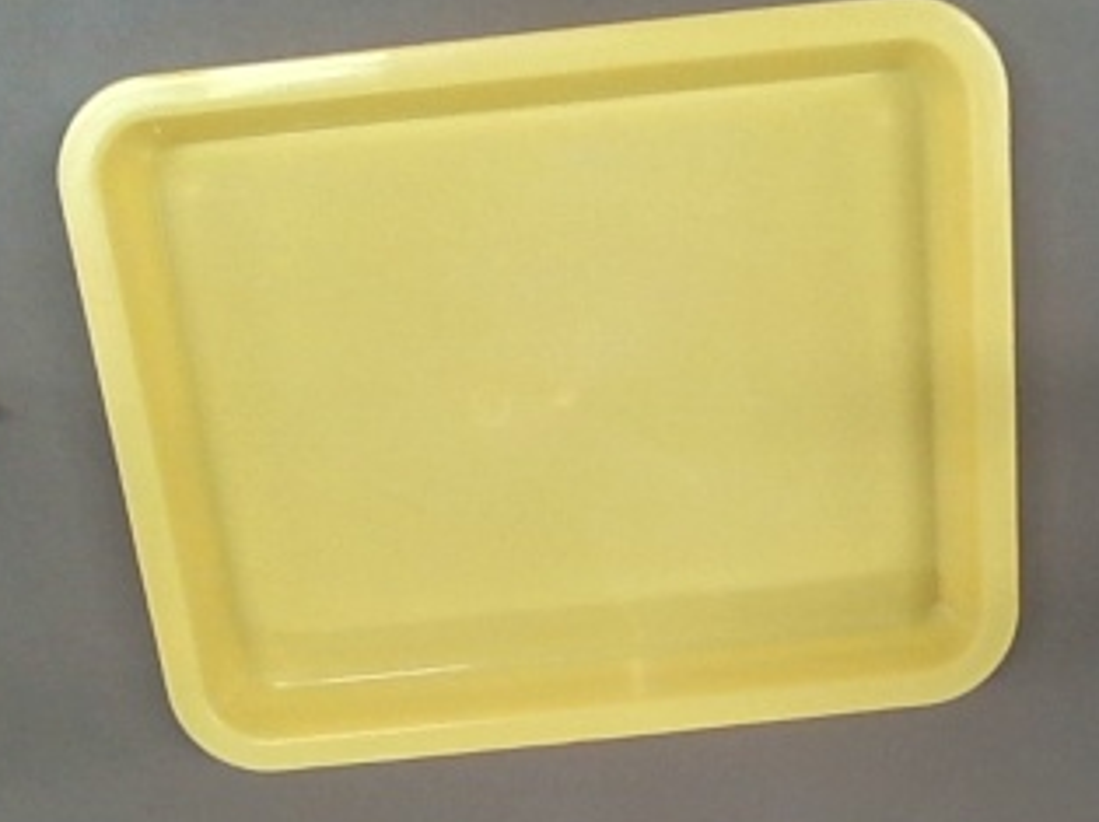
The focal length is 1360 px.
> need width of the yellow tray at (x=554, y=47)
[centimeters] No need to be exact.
about 34 centimeters
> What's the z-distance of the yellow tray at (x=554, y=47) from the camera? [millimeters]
about 468 millimeters
